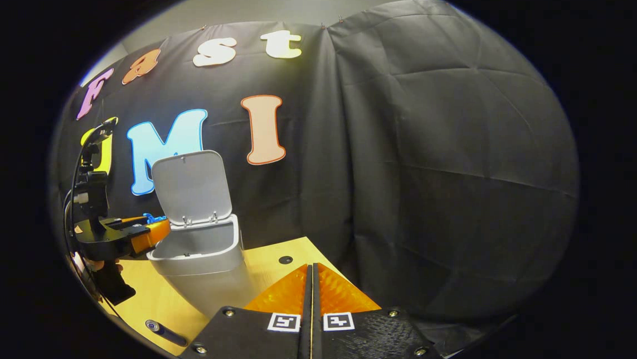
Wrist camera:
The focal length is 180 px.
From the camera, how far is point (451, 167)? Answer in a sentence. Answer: From where the picture was taken, point (451, 167) is about 15.7 in away.
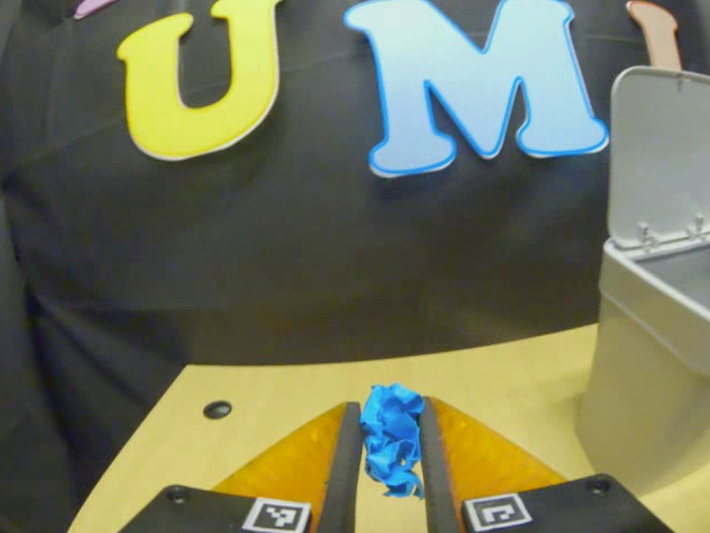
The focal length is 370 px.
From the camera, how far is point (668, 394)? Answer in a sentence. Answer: From where the picture was taken, point (668, 394) is about 7.3 in away.
